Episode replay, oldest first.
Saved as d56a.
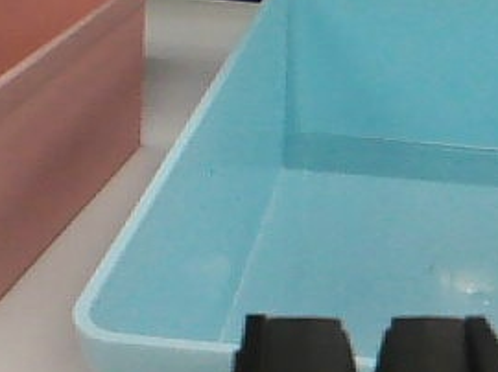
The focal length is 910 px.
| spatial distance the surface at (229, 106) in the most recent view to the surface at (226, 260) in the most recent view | 2.6 inches |
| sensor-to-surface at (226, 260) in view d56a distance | 15.6 inches |
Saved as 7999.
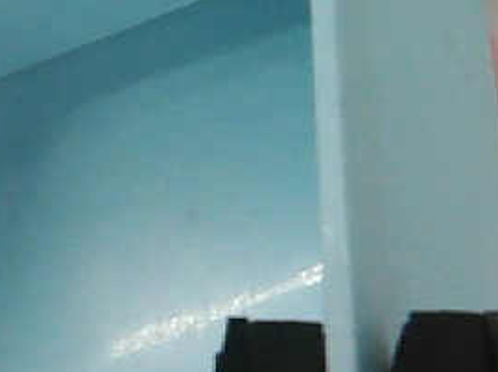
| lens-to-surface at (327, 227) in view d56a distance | 18.3 inches |
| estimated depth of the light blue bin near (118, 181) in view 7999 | 11.0 inches |
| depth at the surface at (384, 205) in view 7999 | 5.0 inches |
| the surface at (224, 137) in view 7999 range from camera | 10.3 inches |
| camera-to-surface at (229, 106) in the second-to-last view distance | 15.4 inches |
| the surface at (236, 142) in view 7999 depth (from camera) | 10.2 inches |
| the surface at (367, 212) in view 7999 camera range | 4.7 inches |
